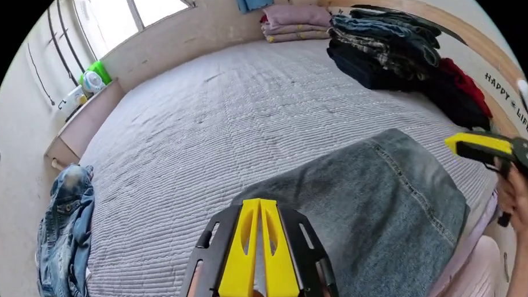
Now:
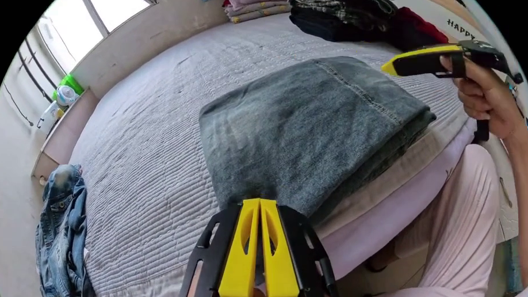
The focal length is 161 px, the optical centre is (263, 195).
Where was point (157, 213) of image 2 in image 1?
[162, 274]
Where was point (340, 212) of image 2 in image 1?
out of view
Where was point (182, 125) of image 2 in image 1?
[196, 174]
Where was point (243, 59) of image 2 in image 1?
[272, 96]
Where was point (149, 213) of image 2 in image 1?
[154, 271]
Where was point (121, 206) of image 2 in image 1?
[126, 246]
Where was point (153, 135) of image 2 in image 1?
[165, 173]
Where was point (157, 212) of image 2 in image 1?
[162, 273]
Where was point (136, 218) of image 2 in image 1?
[141, 268]
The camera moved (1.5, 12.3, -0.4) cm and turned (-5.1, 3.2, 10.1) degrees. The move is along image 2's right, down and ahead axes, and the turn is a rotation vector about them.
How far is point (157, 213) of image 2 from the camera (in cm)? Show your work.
Match in image 1: (162, 274)
Lens distortion: too large to triangulate
Estimated depth ≈ 24.9 cm
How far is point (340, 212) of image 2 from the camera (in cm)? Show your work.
Match in image 1: out of view, so can't triangulate
Estimated depth ≈ 20.3 cm
